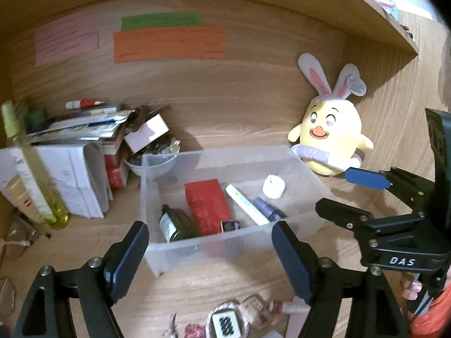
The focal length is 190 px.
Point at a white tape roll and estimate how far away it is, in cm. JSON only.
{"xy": [273, 186], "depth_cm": 31.9}
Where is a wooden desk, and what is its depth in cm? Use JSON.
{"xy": [180, 286], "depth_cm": 19.9}
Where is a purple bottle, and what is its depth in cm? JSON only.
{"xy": [268, 210], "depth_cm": 27.3}
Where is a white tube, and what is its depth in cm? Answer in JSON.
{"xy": [246, 204], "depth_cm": 28.9}
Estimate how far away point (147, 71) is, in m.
0.29
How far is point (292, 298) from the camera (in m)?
0.19
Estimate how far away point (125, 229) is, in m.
0.26
